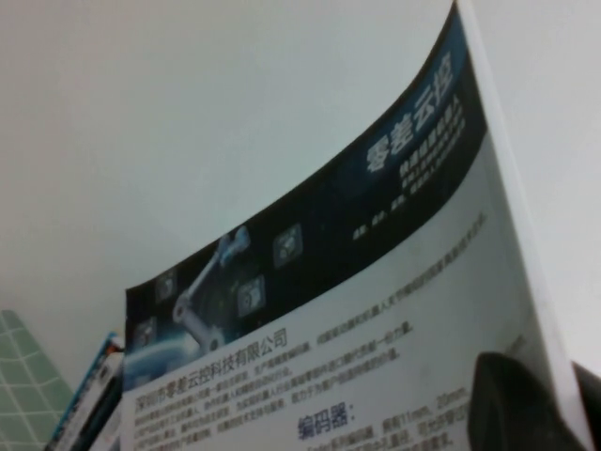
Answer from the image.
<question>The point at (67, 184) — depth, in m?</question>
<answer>roughly 0.632 meters</answer>
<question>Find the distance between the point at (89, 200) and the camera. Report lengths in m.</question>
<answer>roughly 0.624 meters</answer>
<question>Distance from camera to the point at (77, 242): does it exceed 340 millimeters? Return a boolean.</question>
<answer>true</answer>
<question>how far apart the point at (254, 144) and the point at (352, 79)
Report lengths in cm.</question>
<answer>roughly 11.1 centimeters</answer>
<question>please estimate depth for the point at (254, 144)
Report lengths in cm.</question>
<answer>roughly 54.5 centimeters</answer>
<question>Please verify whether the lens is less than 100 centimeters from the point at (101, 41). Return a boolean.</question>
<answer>true</answer>
